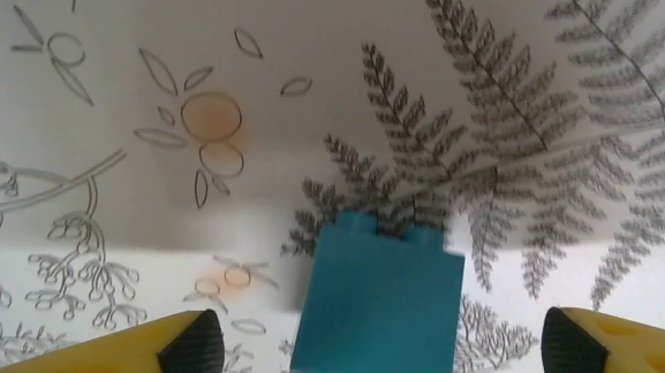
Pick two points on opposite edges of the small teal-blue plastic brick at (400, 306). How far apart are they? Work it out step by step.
Real size ≈ 3.2 cm
Opposite edges: (307, 288), (458, 318)
Size in the image = √((458 − 307)² + (318 − 288)²) = 154 px
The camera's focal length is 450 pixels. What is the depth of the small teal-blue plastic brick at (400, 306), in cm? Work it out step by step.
Depth = focal length × real size ÷ size in the image = 450 × 3.2 ÷ 154 = 9.4 cm
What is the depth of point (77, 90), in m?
0.092
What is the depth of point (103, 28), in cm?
8.6
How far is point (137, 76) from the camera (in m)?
0.091
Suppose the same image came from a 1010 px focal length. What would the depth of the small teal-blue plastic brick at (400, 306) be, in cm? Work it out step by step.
Depth = focal length × real size ÷ size in the image = 1010 × 3.2 ÷ 154 = 21.0 cm
